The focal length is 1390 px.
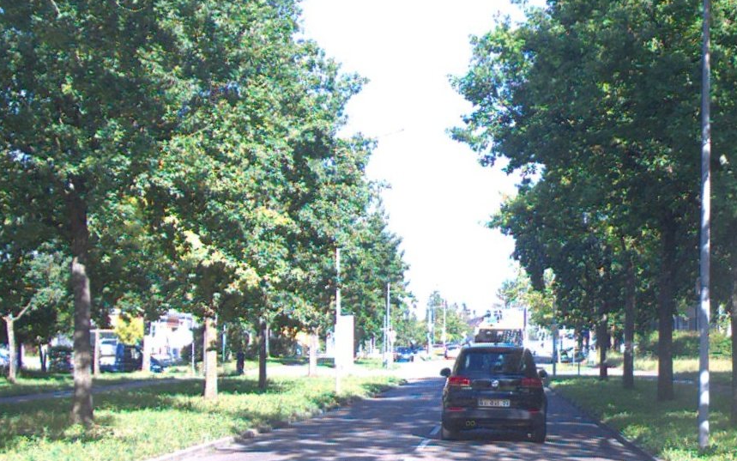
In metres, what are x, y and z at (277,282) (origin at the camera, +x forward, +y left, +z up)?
(36.91, 2.34, -1.29)

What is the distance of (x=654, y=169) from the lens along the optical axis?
25690 millimetres

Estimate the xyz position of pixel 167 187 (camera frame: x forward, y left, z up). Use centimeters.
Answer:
(2613, 361, 72)

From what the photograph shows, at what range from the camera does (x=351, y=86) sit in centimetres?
3960

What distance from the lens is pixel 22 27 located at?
13511mm

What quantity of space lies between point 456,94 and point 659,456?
31.0 feet

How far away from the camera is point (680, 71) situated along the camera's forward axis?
22485mm

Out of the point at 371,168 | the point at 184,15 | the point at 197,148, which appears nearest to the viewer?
the point at 184,15

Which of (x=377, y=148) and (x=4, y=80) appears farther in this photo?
(x=377, y=148)

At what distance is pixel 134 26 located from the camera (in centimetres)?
1502

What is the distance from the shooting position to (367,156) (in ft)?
137

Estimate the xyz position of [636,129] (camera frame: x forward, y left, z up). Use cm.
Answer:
(2840, -551, 202)

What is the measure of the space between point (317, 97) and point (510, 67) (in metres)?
12.6

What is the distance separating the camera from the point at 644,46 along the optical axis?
22232 mm

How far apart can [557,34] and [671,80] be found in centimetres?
459

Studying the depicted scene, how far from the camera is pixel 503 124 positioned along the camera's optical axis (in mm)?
27516

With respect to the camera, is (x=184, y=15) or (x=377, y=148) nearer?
(x=184, y=15)

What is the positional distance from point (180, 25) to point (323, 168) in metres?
23.5

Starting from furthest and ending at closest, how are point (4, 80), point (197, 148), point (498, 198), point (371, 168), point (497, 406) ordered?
point (498, 198) → point (371, 168) → point (197, 148) → point (497, 406) → point (4, 80)

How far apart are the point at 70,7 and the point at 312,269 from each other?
27475mm

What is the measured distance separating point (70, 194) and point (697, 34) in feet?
40.3

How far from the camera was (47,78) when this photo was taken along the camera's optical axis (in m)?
22.6

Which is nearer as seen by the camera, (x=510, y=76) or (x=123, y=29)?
(x=123, y=29)
